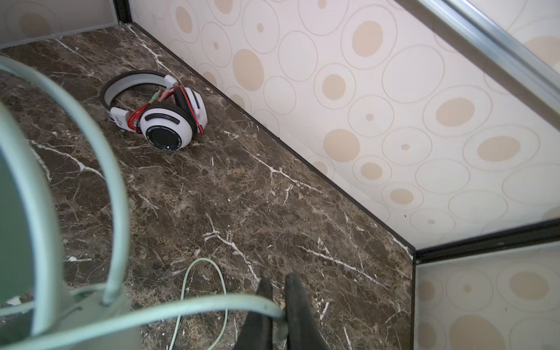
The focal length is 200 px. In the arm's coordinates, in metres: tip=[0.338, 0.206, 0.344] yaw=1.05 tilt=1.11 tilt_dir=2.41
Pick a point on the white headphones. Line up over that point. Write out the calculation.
White headphones: at (168, 124)
Where the gripper would land: (207, 308)
Gap right in the image ≈ -0.137 m
Gap up in the image ≈ 0.283 m
Image right, in the arm's axes = (cos(yaw), sin(yaw)) = (cos(1.05), sin(1.05)) = (0.498, 0.867)
Image up, in the arm's axes = (-sin(yaw), cos(yaw)) = (-0.867, 0.498)
Move = gap right × image right + gap up × image up = -0.137 × (0.498, 0.867) + 0.283 × (-0.867, 0.498) = (-0.314, 0.022) m
Target = tip + move = (0.338, 0.206) + (-0.314, 0.022) = (0.024, 0.228) m
Length of the move = √((-0.314)² + 0.022²) = 0.315 m
Lined up already (within 0.02 m)? 0.315 ≥ 0.02, so no
